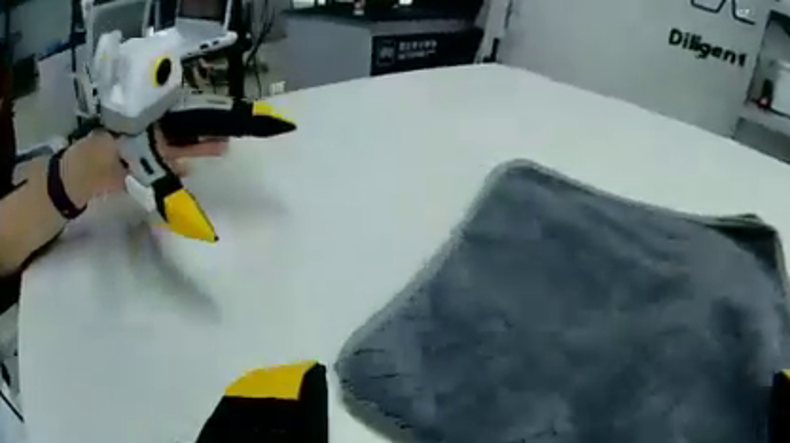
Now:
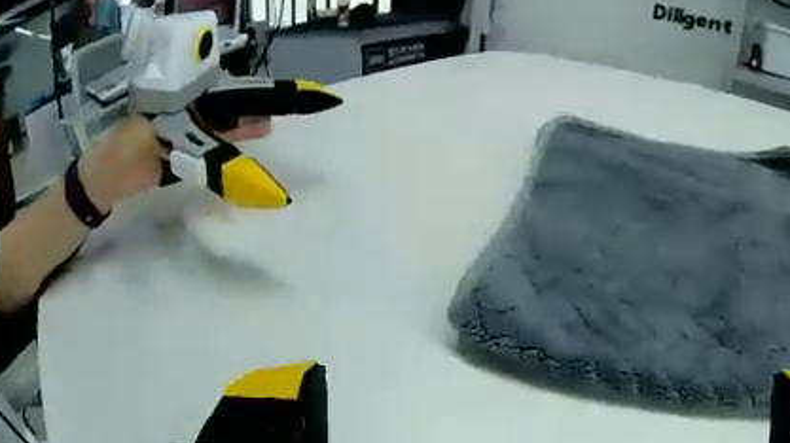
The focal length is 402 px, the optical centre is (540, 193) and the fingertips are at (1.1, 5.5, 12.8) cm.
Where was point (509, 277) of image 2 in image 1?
[399, 340]
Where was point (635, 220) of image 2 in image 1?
[555, 289]
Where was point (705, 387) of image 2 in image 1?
out of view
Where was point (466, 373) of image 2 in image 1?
[345, 423]
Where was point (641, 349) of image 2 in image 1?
[505, 434]
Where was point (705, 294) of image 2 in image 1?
[599, 384]
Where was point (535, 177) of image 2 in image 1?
[466, 227]
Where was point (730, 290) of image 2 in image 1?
[626, 384]
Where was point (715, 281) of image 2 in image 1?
[616, 370]
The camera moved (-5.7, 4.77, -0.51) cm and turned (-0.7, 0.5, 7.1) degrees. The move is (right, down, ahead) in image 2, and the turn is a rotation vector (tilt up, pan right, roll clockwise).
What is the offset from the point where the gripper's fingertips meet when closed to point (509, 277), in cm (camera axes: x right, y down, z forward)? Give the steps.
In image 1: (399, 340)
Lens distortion: too large to triangulate
Depth by eye ≈ 22.3 cm
Right of the camera ≈ -1.8 cm
Down from the camera ≈ 4.8 cm
From the fingertips = (right, down, depth) - fingertips = (-1.8, 4.8, 22.3) - (1.1, 5.5, 12.8) = (-2.9, -0.7, 9.5) cm
Between the fingers? no
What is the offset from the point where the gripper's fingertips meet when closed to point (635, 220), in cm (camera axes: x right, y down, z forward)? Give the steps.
In image 1: (555, 289)
Lens distortion: small
Without the rotation = (555, 289) rotated by (0.7, -0.5, -7.1) degrees = (563, 281)
Parallax in x = 563 - 635 = -72 px
Pixels from centre = 563 - 540 = 23 px
Depth = (focal length × move right - pixels from centre × move ahead) / parallax = (402 × (-5.7) - 23 × (-0.51)) / (-72) = (-2291.4 - (-11.73)) / (-72) = -2279.67 / (-72) = 31.7 cm
Right of the camera = (x - centre x) × depth / focal length = (635 - 540) × 31.7 / 402 = 7.5 cm
Down from the camera = (y - centre y) × depth / focal length = (220 - 193) × 31.7 / 402 = 2.1 cm
From the fingertips = (right, down, depth) - fingertips = (7.5, 2.1, 31.7) - (1.1, 5.5, 12.8) = (6.4, -3.4, 18.9) cm
Between the fingers? no
